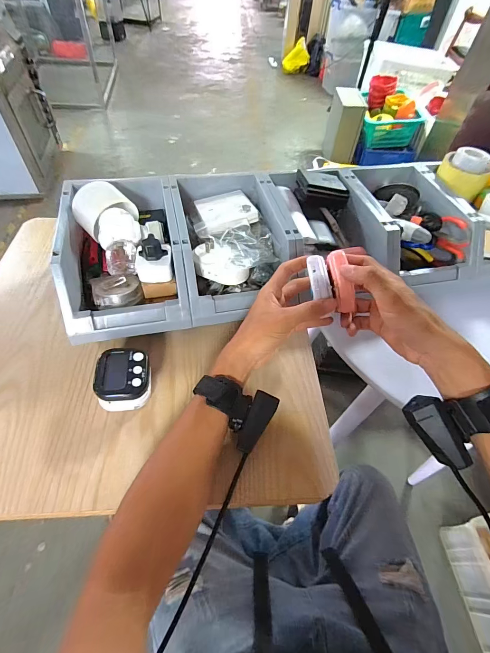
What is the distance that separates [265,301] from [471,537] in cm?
94.5

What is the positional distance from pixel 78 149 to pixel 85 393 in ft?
7.838

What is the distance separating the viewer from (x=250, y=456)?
369 mm

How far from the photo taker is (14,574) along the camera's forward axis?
0.844 meters

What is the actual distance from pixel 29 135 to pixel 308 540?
215.4cm

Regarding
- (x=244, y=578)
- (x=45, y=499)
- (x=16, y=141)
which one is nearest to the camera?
(x=45, y=499)

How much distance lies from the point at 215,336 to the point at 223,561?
36.2 cm

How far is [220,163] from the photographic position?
7.358 feet

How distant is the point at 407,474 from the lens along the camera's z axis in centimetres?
104.1

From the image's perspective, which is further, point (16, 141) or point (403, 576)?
point (16, 141)

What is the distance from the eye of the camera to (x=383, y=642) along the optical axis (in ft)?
1.414

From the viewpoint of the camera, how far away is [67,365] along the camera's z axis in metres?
0.423

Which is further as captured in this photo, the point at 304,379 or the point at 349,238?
the point at 349,238

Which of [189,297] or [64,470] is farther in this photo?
[189,297]

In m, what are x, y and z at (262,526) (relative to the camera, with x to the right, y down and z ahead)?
(0.045, 0.501, 0.788)

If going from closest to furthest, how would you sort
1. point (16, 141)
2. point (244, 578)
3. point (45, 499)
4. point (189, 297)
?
point (45, 499) → point (189, 297) → point (244, 578) → point (16, 141)

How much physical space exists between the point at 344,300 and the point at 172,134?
8.611 ft

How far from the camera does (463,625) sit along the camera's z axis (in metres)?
0.845

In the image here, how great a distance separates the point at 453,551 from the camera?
0.909 metres

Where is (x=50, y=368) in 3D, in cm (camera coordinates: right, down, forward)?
(-25.7, 5.5, 41.6)

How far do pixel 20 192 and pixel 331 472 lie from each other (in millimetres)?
2092

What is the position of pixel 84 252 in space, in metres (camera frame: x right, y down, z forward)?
(-0.233, -0.107, 0.457)

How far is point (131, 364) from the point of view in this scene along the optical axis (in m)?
0.381
